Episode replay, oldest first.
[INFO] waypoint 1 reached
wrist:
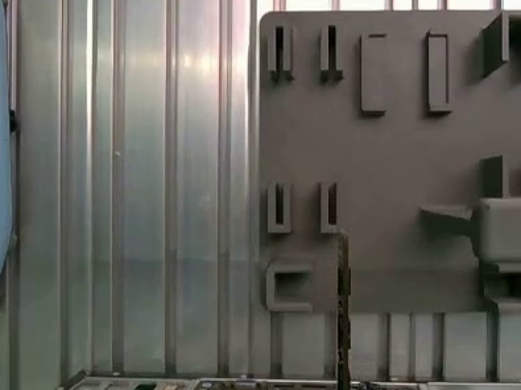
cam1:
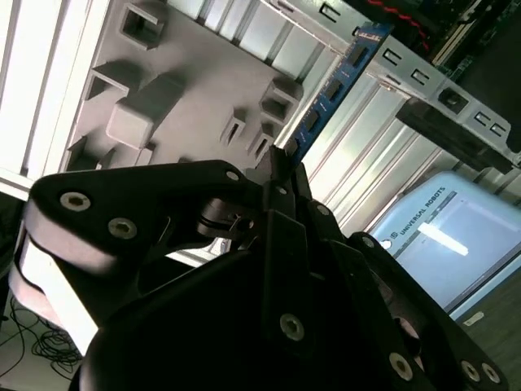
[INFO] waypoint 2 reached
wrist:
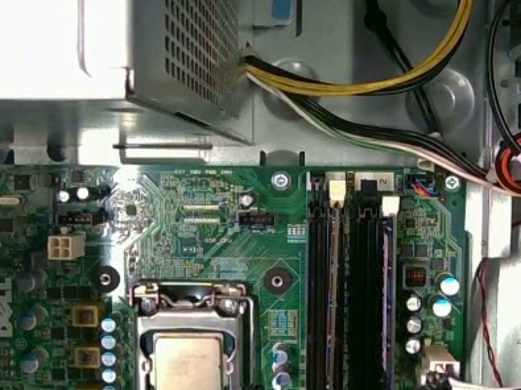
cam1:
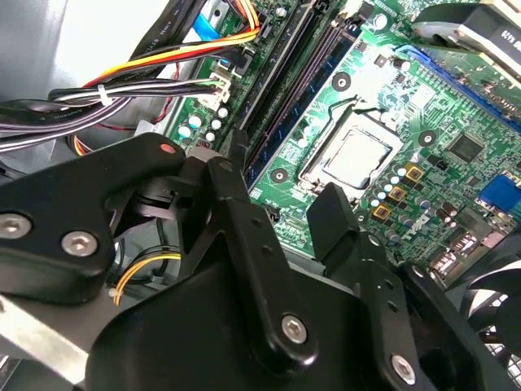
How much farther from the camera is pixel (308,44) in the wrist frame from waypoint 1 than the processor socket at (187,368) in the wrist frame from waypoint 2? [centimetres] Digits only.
15
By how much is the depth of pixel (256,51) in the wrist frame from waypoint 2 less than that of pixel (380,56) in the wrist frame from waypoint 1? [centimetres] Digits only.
13
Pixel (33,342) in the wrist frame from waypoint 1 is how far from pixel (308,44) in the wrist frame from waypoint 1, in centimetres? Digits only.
30
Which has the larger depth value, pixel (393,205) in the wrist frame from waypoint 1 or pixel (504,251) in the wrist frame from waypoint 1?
pixel (393,205) in the wrist frame from waypoint 1
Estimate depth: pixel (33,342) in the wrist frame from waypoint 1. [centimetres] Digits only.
40
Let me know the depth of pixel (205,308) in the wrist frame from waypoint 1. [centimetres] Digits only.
39
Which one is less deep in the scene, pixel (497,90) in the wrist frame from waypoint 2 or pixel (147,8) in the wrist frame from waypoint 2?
pixel (147,8) in the wrist frame from waypoint 2
